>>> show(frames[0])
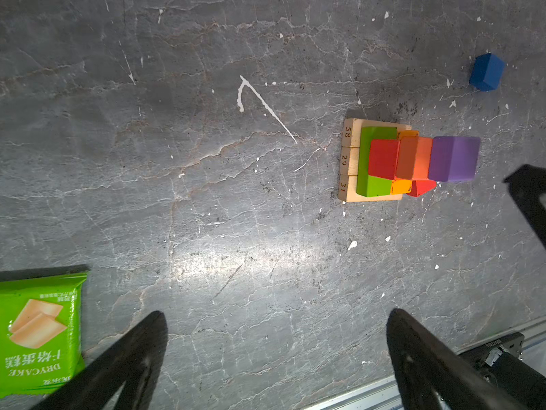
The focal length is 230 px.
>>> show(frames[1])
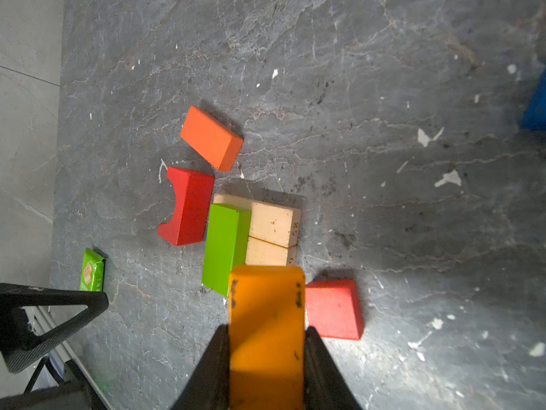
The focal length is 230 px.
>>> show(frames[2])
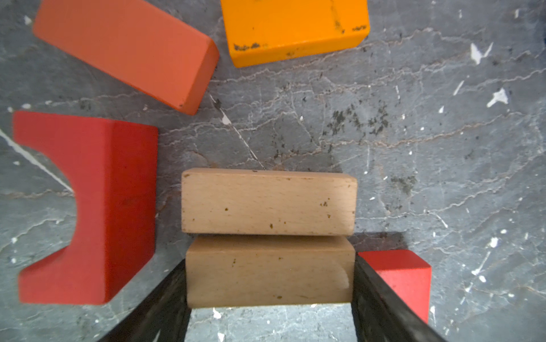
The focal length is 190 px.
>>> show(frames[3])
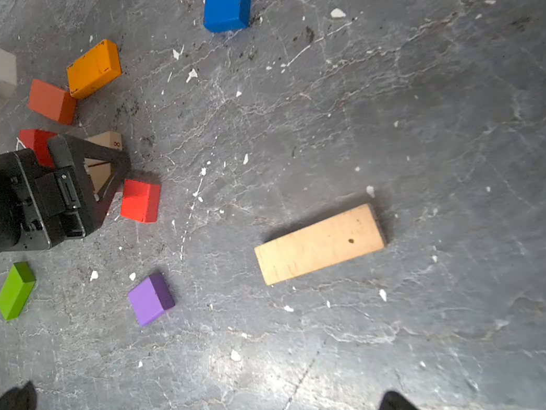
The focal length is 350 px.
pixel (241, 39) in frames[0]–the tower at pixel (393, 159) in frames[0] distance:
6 in
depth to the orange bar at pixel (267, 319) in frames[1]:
3 in
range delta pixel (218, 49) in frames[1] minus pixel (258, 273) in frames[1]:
5 in
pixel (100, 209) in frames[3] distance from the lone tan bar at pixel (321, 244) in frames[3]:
6 in
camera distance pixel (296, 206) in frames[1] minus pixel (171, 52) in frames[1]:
-3 in
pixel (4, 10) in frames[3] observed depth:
15 in
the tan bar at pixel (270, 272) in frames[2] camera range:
3 in
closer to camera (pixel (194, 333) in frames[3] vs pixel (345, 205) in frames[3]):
pixel (345, 205) in frames[3]
